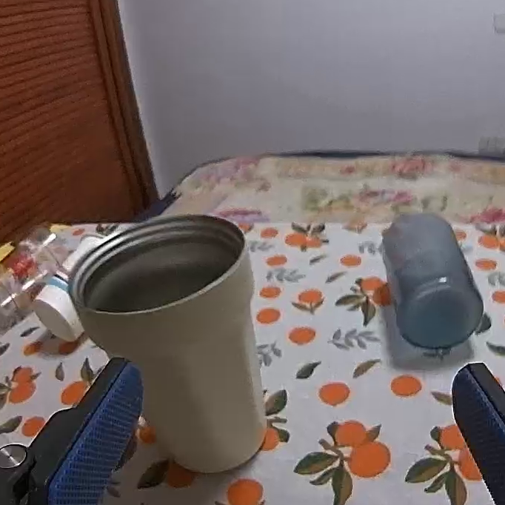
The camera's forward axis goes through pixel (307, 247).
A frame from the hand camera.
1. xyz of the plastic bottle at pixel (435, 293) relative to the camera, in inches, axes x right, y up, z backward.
3.6, -1.4, -11.5
